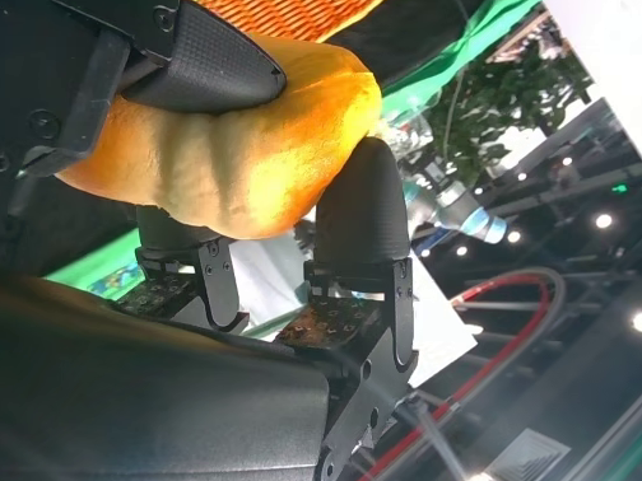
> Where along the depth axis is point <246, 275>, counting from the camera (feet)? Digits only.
6.0
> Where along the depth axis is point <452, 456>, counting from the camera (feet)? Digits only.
3.2
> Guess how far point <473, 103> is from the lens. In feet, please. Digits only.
13.1
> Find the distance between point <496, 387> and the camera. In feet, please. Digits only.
13.5
